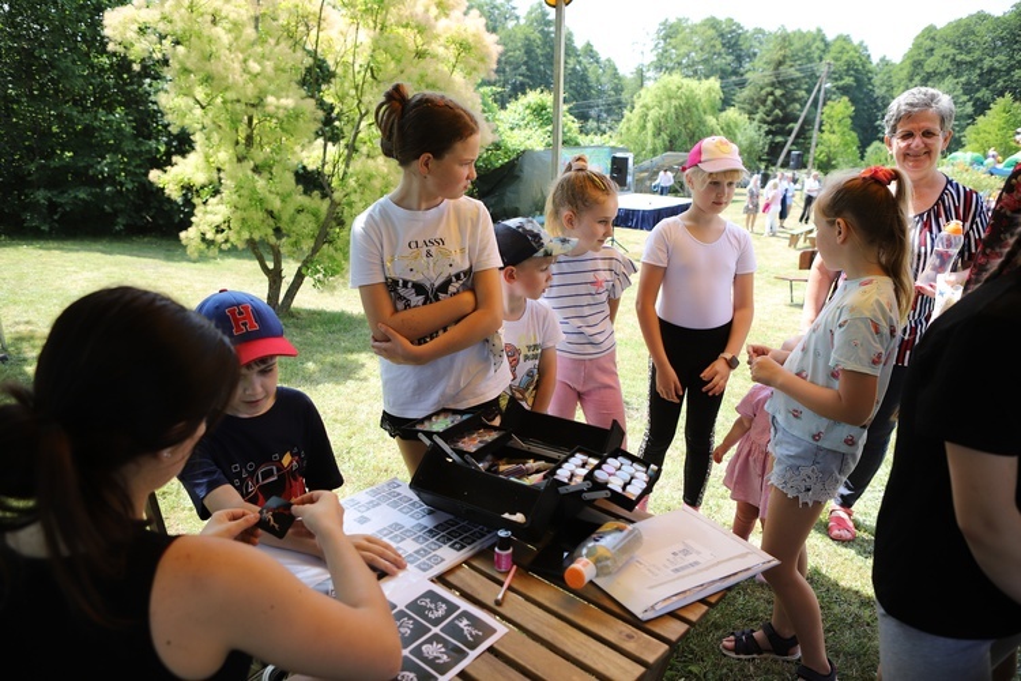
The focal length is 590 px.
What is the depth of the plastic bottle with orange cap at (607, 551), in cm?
135.2
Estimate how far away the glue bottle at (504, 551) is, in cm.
135.3
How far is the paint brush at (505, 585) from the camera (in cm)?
128.4
